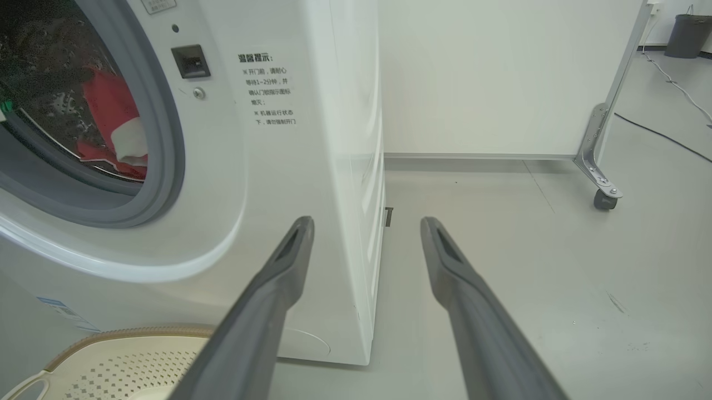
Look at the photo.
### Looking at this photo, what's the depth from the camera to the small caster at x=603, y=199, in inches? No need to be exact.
27in

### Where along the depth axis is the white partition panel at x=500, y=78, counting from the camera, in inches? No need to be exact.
26in

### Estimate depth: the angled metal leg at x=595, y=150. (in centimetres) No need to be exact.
75cm

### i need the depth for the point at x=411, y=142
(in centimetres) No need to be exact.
82cm

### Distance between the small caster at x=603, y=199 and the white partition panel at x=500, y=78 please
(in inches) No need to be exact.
16in

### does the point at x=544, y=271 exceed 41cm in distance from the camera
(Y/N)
Y

